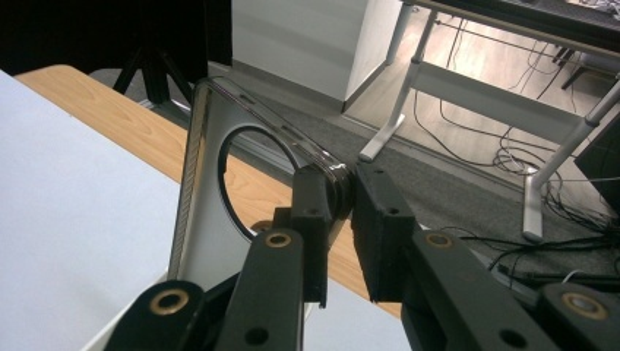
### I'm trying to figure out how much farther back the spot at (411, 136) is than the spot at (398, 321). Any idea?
55.7in

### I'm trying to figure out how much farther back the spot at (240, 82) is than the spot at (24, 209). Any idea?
60.1in

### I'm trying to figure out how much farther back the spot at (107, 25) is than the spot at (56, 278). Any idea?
38.5in

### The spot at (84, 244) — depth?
12.7in

